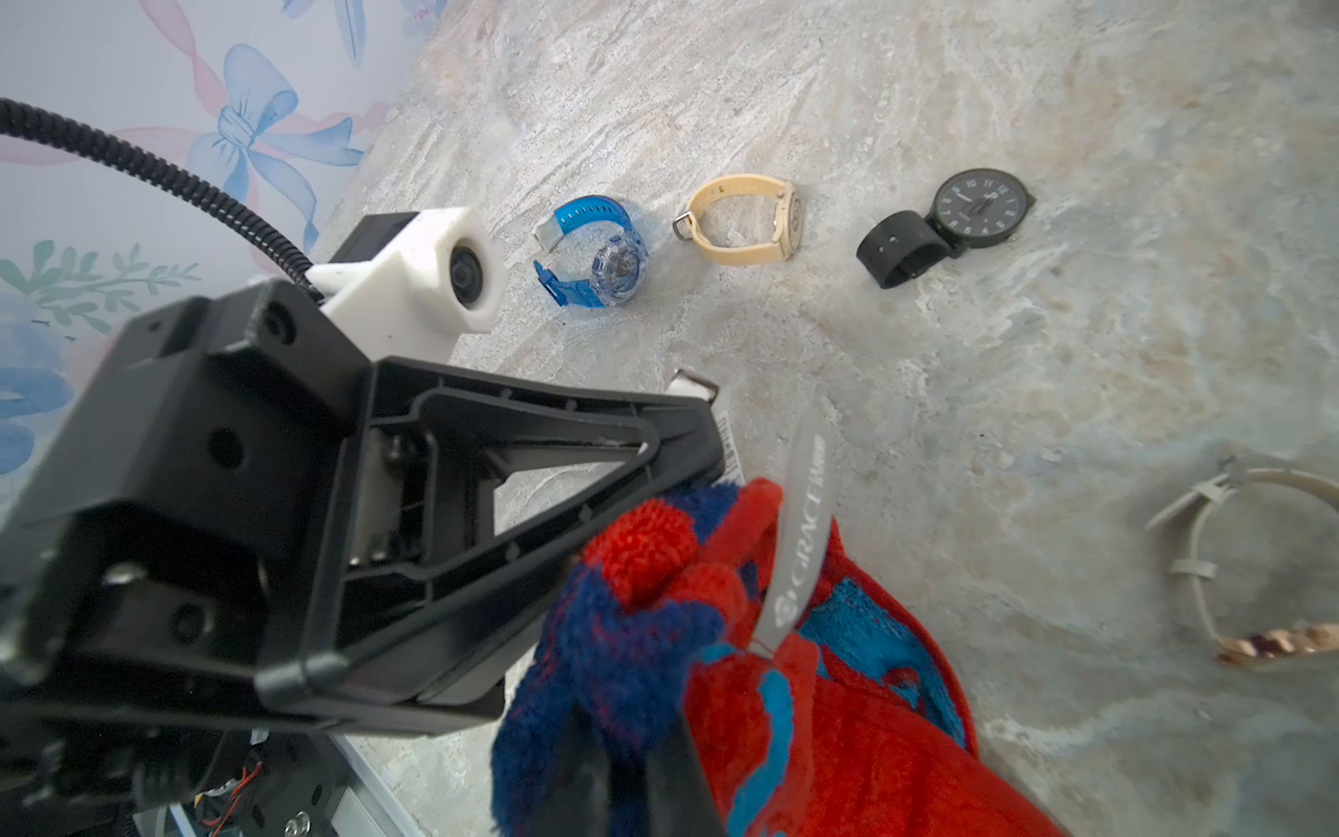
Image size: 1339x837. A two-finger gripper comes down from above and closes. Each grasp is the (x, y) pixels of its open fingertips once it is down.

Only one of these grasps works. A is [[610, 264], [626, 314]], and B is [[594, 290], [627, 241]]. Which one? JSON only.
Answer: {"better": "A", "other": "too_narrow"}

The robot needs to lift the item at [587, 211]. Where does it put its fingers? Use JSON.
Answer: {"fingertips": [[538, 296], [646, 215]]}

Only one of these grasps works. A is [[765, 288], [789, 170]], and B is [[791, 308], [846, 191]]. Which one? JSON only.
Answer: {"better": "A", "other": "misses"}

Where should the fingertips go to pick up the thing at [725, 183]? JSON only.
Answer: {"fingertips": [[712, 280], [768, 173]]}

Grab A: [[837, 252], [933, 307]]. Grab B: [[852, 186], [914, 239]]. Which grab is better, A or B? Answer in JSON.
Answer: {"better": "A", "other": "finger_hits_object"}

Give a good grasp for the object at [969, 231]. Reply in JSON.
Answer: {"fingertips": [[865, 218], [981, 292]]}

